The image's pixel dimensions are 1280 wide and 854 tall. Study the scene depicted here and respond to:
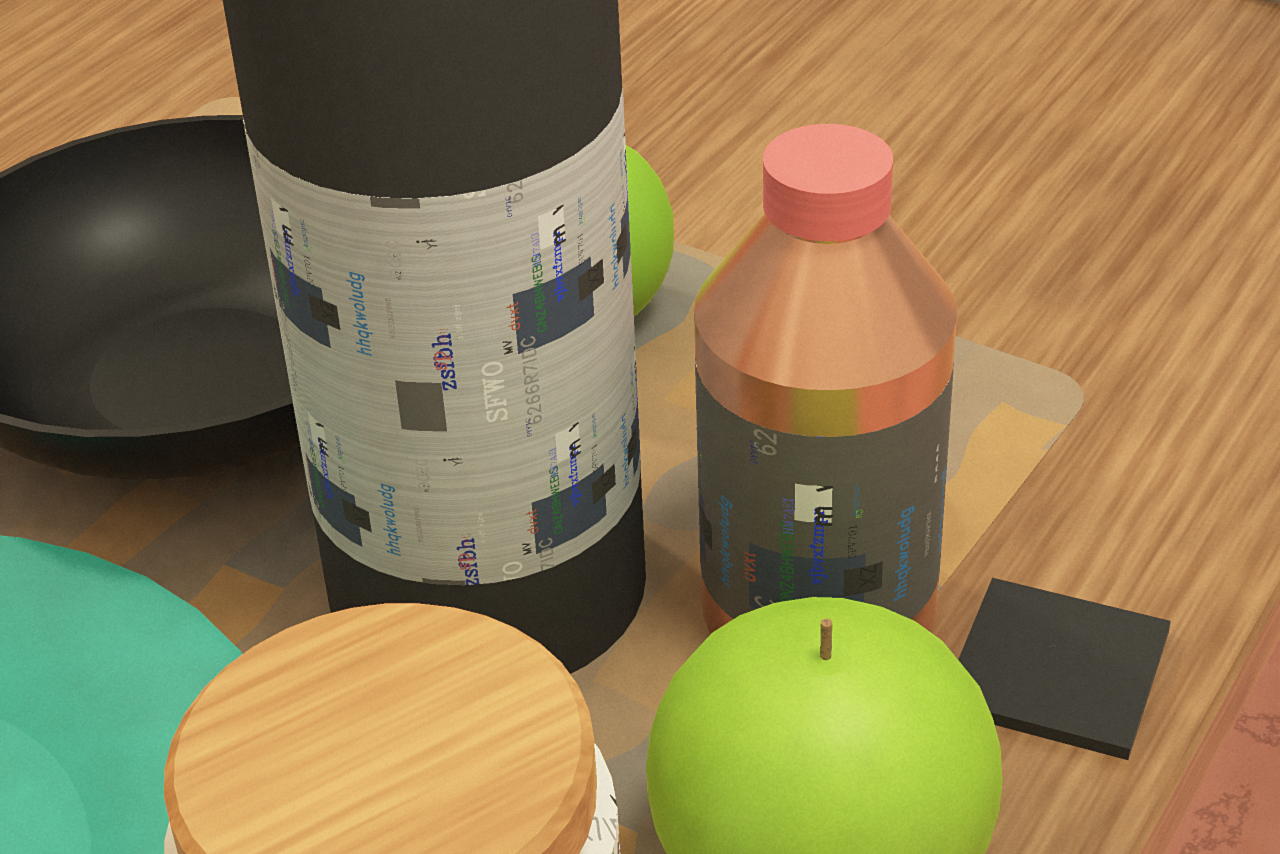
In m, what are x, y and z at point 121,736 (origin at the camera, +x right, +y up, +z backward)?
(-0.131, -0.078, -0.551)

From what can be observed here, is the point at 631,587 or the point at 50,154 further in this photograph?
the point at 50,154

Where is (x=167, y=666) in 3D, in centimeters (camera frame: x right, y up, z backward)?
(-12.2, -6.2, -56.3)

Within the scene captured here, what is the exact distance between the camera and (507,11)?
1.476 ft

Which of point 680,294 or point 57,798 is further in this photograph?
point 680,294

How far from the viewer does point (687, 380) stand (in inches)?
26.39

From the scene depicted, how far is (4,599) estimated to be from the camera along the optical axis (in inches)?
23.09

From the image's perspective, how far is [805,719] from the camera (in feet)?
1.515

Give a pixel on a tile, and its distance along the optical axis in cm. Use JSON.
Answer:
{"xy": [1064, 666], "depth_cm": 56.5}

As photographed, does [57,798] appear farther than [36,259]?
No

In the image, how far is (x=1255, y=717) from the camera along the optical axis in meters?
1.612

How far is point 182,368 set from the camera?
678 mm

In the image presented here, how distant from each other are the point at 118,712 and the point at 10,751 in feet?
0.095

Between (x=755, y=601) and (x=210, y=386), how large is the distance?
206mm

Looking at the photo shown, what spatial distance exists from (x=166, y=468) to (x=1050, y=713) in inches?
9.75

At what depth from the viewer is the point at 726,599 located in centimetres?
56.5

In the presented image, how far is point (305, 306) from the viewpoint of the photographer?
506 millimetres

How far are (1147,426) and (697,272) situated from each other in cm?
15.7
